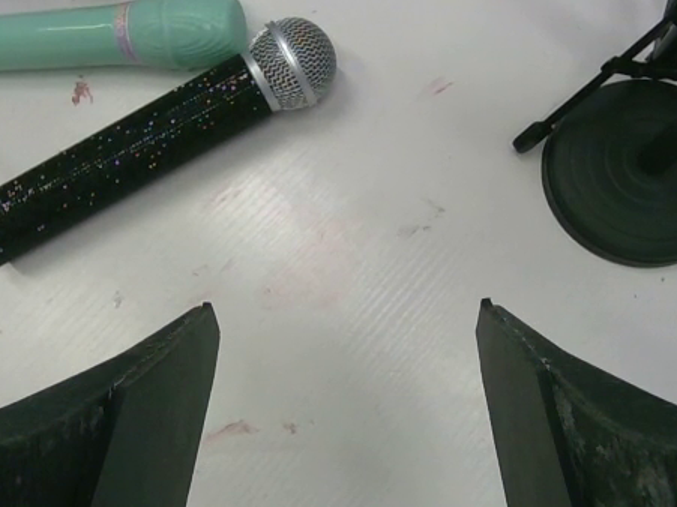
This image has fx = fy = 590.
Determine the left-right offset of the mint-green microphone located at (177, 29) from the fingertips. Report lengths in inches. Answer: left: 4.0 inches
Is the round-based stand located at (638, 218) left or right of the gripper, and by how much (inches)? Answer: right: 6.0 inches
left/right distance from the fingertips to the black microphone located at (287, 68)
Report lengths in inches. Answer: left: 1.5 inches
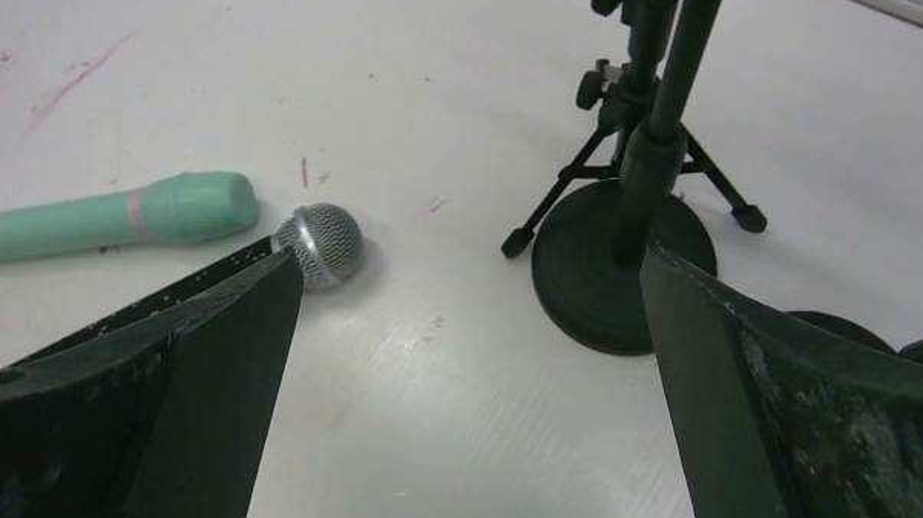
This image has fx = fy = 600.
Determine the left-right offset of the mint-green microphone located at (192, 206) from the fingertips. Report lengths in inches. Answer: left: 7.1 inches
